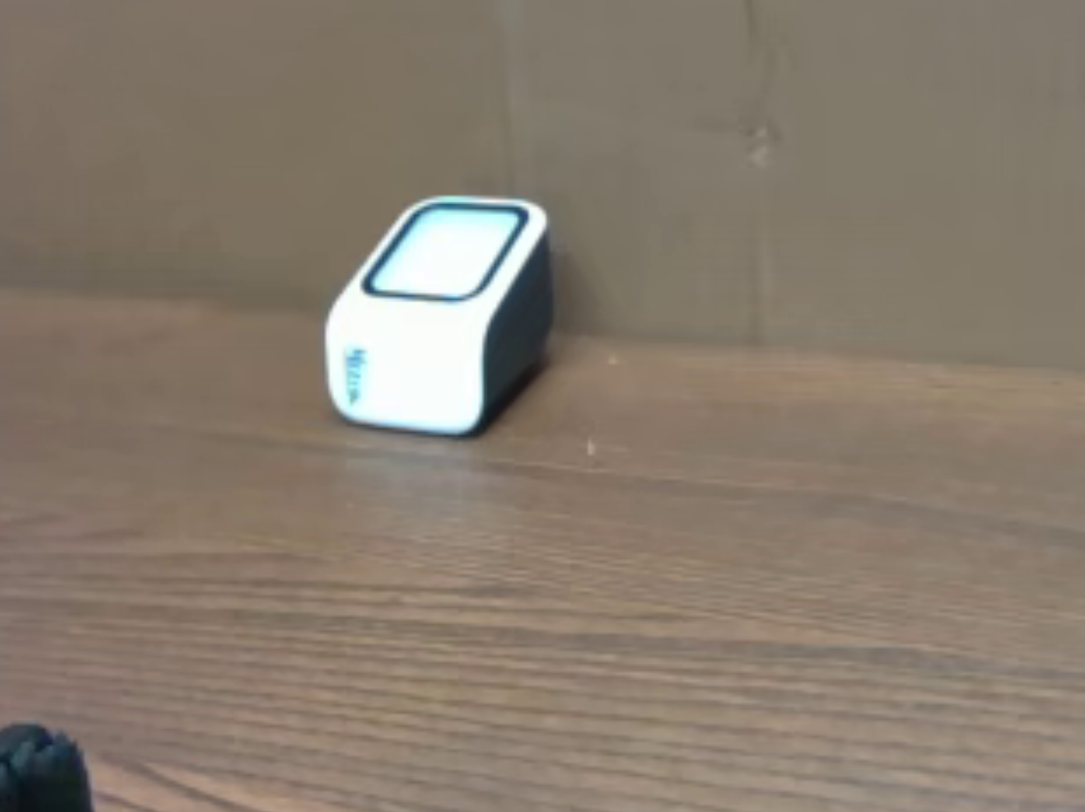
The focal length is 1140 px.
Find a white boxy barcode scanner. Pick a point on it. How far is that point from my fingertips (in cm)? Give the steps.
Where the fingertips would meet: pixel (669, 790), depth: about 9.5 cm
White boxy barcode scanner: pixel (439, 327), depth: about 55.8 cm
Forward = object depth - fingertip depth = 55.8 - 9.5 = 46.3 cm
Right of the fingertips: about -11.4 cm
Down from the fingertips: about -5.7 cm
Distance = sqrt(forward^2 + right^2 + down^2) = sqrt(46.3^2 + (-11.4)^2 + (-5.7)^2) = 48.0 cm
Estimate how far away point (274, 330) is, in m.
0.723
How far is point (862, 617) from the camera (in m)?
0.423
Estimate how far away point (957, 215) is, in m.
0.599
